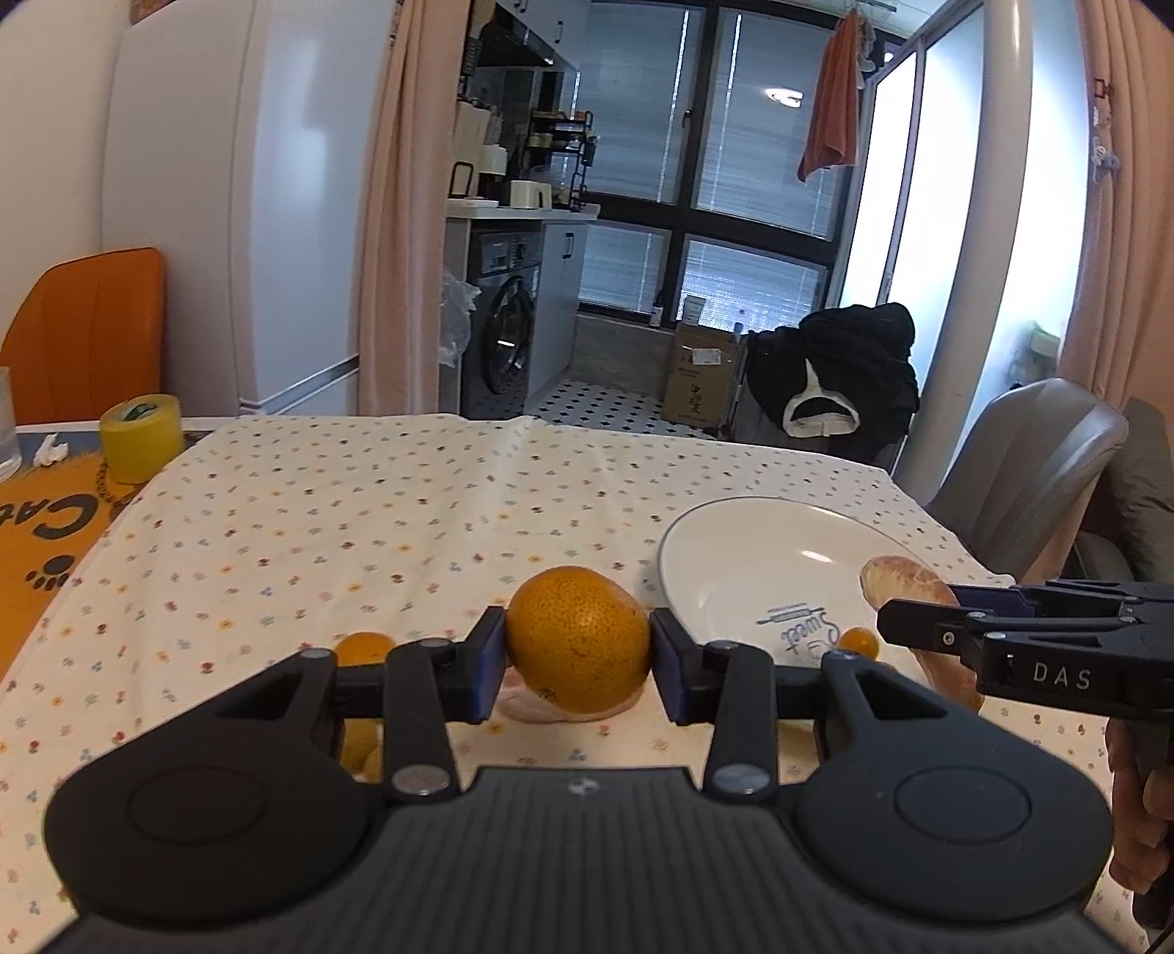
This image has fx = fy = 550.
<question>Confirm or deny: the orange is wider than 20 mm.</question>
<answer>Yes.</answer>
